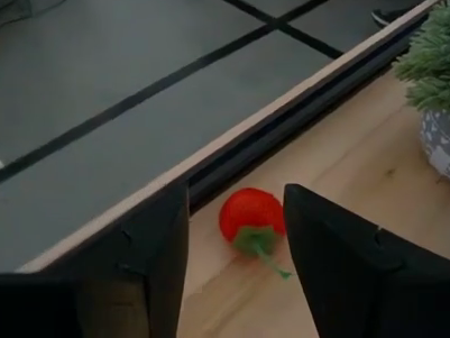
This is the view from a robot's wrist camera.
end effector advance needed to reach the strawberry ... 3.0 inches
end effector advance needed to reach the green stem ... 2.9 inches
the green stem side-to-side offset relative to the gripper ... 0.9 inches to the right
the strawberry left/right from fingers ... 0.6 inches to the right
